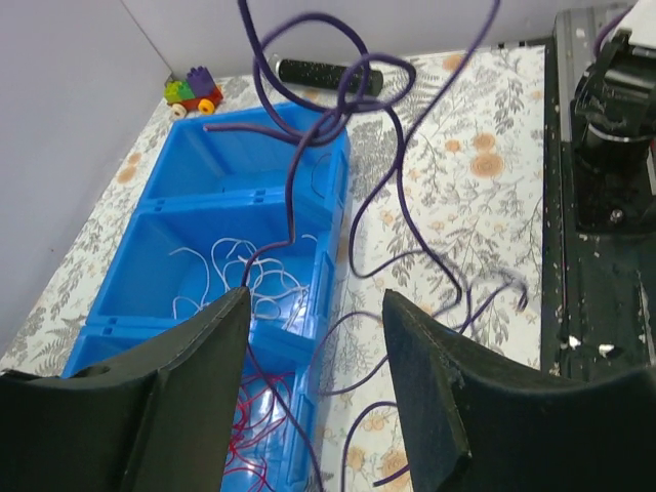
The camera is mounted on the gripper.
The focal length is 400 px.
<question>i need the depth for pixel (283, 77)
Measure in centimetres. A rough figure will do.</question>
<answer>70 centimetres</answer>
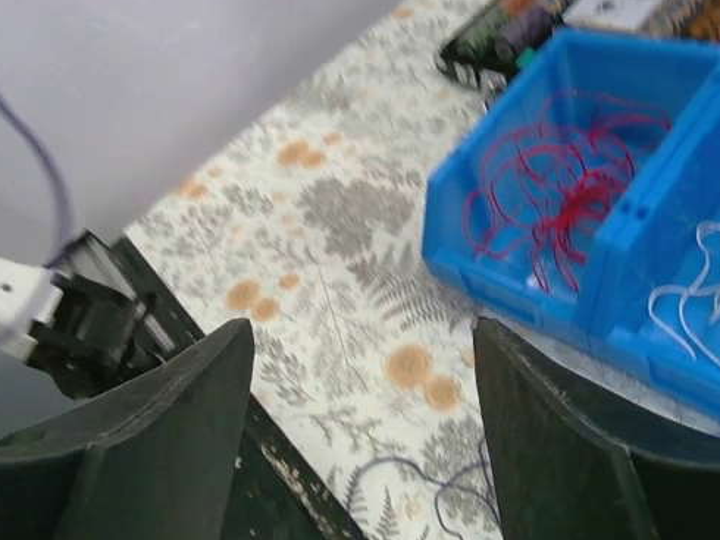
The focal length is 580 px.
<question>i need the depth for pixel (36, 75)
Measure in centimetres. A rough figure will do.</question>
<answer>68 centimetres</answer>
